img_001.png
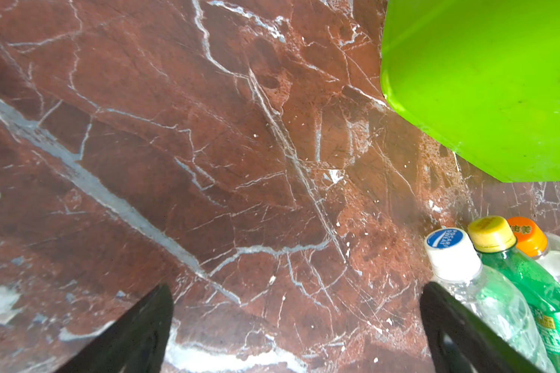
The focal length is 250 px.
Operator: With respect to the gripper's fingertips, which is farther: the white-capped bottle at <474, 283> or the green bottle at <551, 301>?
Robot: the green bottle
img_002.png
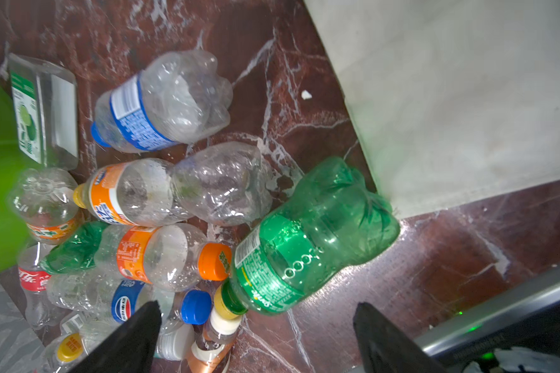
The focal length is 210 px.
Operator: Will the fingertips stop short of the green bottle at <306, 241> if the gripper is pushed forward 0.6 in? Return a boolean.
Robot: true
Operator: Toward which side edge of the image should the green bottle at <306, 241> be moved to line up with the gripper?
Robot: left
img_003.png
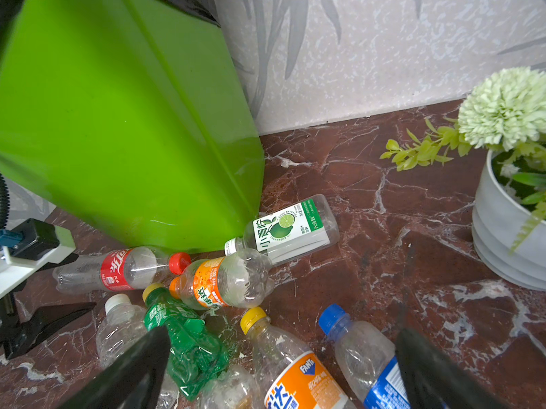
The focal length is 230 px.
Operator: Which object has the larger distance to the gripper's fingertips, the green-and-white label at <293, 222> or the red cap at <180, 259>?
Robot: the red cap
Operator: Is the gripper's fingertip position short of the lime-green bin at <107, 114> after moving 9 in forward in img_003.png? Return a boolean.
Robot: false
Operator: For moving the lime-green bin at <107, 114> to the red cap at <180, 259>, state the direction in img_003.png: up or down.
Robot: down
